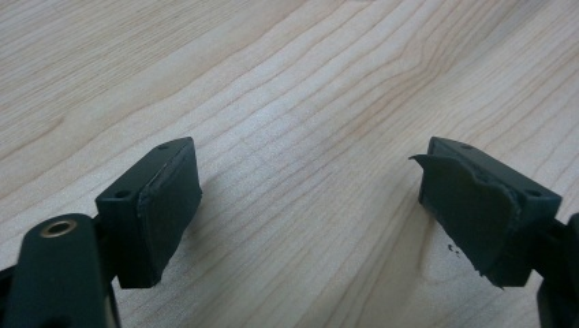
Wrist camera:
the spot at (552, 233) depth (from camera)	6 cm
camera depth of the spot at (112, 66)	13 cm
nearer the camera, the spot at (329, 159) or the spot at (322, 313)	the spot at (322, 313)
depth gap the spot at (227, 219) vs the spot at (139, 280)	3 cm
depth at the spot at (542, 175)	11 cm
